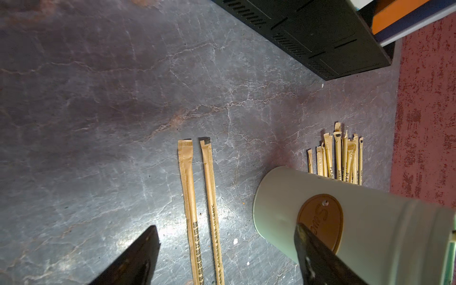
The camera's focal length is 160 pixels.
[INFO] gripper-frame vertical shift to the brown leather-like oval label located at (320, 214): Down 3.8 centimeters
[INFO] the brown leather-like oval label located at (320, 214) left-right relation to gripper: Right
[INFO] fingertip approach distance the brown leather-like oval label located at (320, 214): 4.4 centimeters
